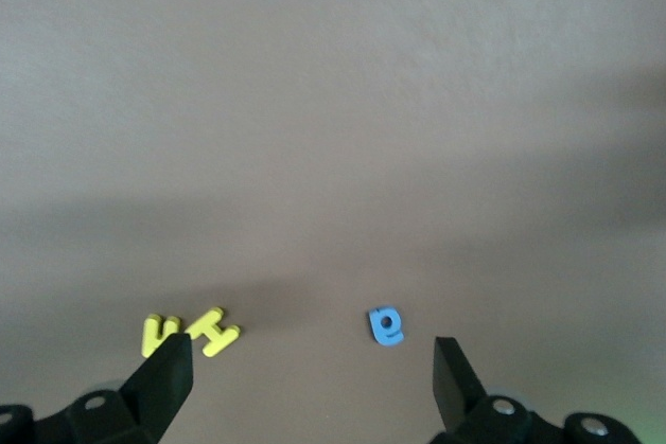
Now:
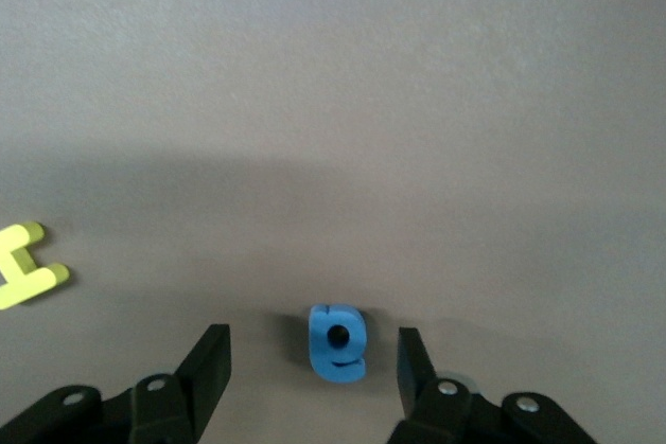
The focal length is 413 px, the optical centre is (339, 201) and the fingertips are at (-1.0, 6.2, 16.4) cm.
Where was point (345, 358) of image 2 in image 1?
[392, 332]
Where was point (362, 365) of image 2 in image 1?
[401, 334]
